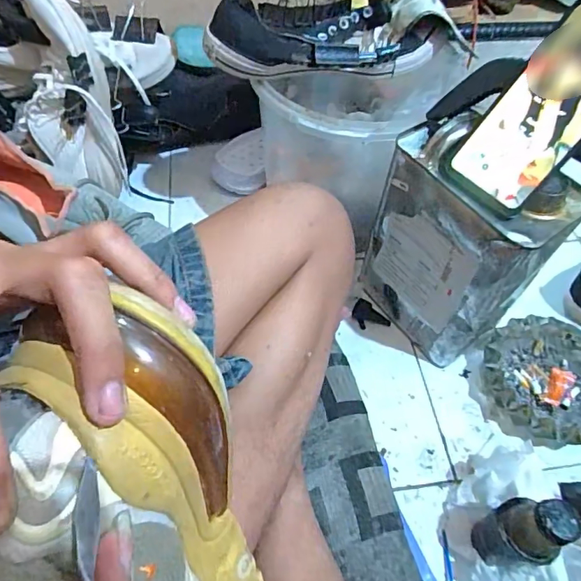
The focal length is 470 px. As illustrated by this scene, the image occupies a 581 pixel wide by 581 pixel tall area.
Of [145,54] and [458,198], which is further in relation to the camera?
[145,54]

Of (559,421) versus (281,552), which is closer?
(281,552)

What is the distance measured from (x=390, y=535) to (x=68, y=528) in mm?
358

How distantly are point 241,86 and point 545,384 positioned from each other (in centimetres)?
57.1

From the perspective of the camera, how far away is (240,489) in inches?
14.91

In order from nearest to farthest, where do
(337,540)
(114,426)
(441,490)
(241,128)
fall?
(114,426)
(337,540)
(441,490)
(241,128)

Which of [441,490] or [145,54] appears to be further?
[145,54]

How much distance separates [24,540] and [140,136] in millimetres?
635

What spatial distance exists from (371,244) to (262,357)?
0.25 m

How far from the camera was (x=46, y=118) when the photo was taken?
530 millimetres

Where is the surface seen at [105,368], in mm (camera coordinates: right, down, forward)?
(-61, 26, 158)

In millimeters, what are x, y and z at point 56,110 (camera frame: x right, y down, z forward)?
(-261, -202, 523)

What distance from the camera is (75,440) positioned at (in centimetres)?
16.1

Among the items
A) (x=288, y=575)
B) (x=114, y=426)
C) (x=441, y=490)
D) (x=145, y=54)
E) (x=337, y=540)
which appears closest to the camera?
(x=114, y=426)

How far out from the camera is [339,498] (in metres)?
0.45

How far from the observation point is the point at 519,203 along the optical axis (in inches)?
15.38

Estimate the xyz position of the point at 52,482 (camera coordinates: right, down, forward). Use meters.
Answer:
(-0.077, 0.062, 0.154)

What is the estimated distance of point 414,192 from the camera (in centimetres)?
45.8

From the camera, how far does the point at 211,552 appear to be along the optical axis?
9.77 inches

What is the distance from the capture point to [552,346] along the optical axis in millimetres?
571

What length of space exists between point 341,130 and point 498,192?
0.16 meters

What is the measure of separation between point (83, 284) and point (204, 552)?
0.530 feet

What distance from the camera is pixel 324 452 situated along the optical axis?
1.572 feet
